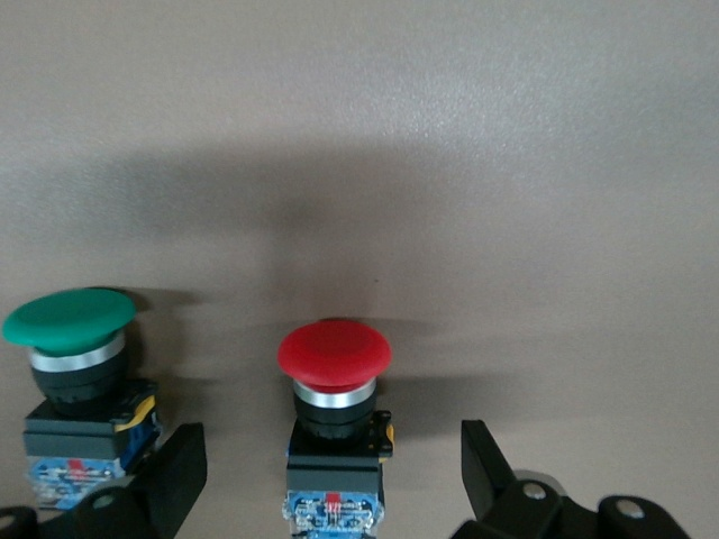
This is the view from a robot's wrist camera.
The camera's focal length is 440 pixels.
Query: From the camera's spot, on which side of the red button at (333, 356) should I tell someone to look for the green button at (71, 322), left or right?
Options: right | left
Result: left
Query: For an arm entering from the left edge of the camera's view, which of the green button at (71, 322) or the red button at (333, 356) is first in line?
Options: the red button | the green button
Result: the green button
